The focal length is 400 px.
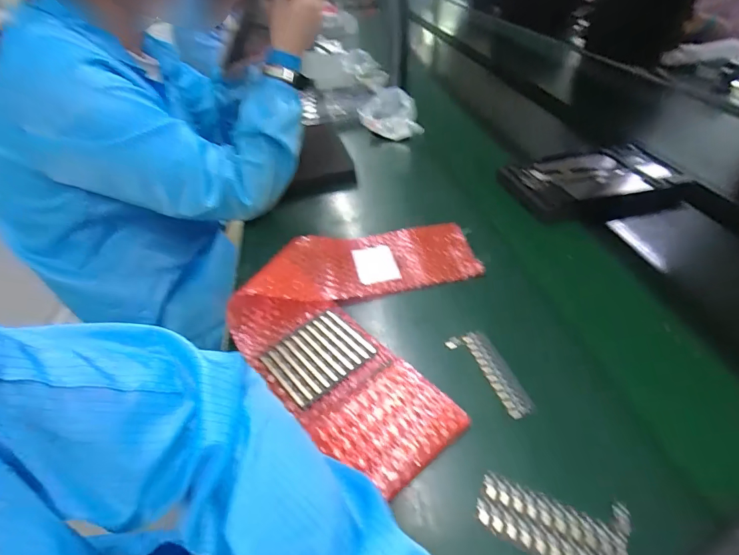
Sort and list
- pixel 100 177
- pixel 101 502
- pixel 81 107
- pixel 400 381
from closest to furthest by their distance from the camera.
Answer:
pixel 101 502, pixel 400 381, pixel 81 107, pixel 100 177

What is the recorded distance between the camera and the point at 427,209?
943 mm

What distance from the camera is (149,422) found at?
0.783 ft

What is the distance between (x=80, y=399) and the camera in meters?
0.214

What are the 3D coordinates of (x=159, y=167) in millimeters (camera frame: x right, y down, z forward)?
(-292, -154, 552)

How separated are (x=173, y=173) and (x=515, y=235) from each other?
48.7cm

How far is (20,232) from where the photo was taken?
617 mm

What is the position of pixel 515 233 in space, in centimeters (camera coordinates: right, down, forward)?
(20.4, -6.2, 55.4)

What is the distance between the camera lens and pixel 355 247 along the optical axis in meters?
0.548

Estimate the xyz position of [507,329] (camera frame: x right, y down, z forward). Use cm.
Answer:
(20.0, 7.5, 57.1)

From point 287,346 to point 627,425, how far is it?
0.455m

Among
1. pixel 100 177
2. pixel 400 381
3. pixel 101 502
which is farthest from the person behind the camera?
pixel 100 177

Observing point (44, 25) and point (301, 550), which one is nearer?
point (301, 550)

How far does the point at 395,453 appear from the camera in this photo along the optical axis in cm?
33.2

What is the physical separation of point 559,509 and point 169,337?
314 mm

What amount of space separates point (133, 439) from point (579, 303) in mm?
529

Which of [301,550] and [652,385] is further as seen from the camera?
[652,385]

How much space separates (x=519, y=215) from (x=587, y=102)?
894mm

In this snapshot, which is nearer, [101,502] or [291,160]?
[101,502]

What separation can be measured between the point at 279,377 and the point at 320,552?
0.197m

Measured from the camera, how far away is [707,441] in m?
0.481

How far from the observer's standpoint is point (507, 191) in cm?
65.4

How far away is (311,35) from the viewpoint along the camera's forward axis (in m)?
0.574
